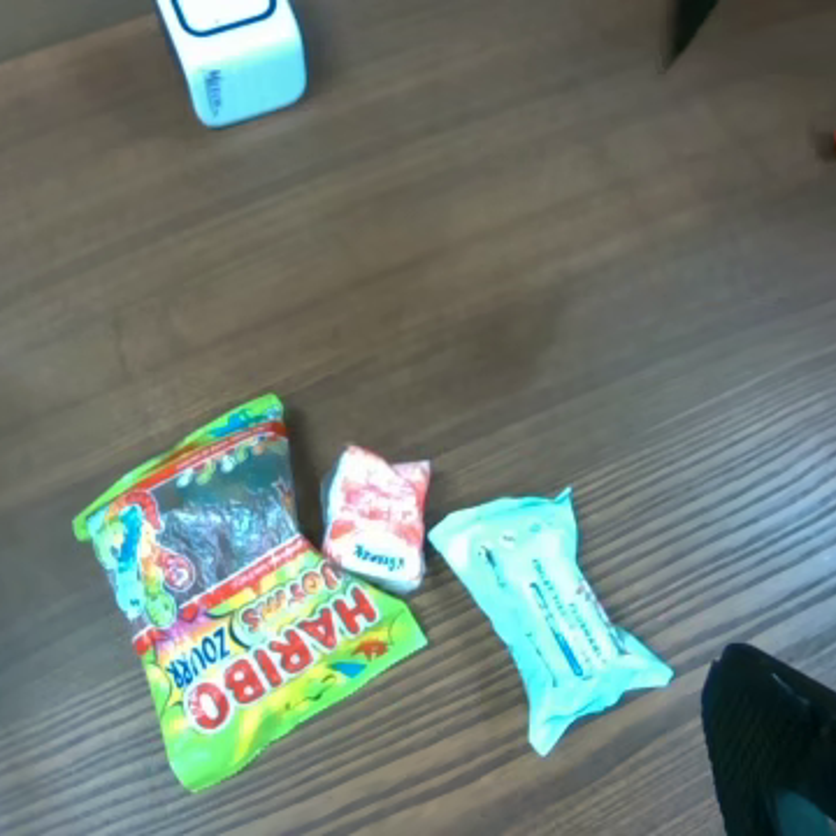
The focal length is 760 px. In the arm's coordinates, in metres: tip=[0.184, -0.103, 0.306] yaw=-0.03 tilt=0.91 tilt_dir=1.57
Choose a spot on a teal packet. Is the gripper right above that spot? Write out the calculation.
Teal packet: pixel (505, 542)
Going straight down, the gripper lands at: (348, 762)
Error right in the picture: about 0.084 m
Error up in the picture: about 0.108 m
Picture right, in the arm's axes = (cos(yaw), sin(yaw)) = (cos(-0.03), sin(-0.03)) = (1.000, -0.030)
Picture up, in the arm's axes = (-sin(yaw), cos(yaw)) = (0.030, 1.000)
Move = error right * picture right + error up * picture up = 0.084 * (1.000, -0.030) + 0.108 * (0.030, 1.000) = (0.087, 0.105) m
New position = tip + move = (0.184, -0.103) + (0.087, 0.105) = (0.271, 0.002) m
Distance to move = sqrt(0.087^2 + 0.105^2) = 0.136 m
Lined up (within 0.02 m)? 0.136 >= 0.02, so no
